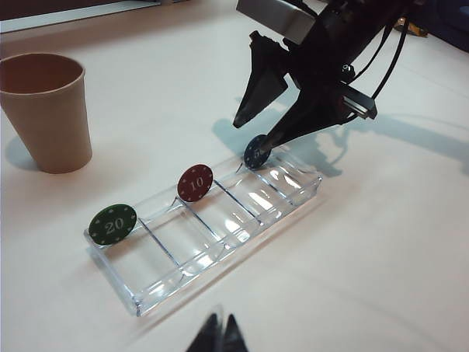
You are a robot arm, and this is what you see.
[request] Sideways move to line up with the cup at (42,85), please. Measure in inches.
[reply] Left by 7.5 in
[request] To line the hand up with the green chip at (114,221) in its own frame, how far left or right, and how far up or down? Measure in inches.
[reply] Left by 4.0 in, down by 3.0 in
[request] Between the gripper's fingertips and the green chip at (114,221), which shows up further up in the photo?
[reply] The green chip at (114,221)
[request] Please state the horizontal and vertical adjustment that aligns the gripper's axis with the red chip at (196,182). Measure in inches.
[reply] Left by 1.8 in, down by 2.7 in
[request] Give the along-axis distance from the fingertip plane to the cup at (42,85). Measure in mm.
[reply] About 265 mm
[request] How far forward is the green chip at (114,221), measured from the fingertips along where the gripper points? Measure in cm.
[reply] About 16.1 cm
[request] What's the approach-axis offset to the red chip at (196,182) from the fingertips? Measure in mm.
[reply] About 213 mm
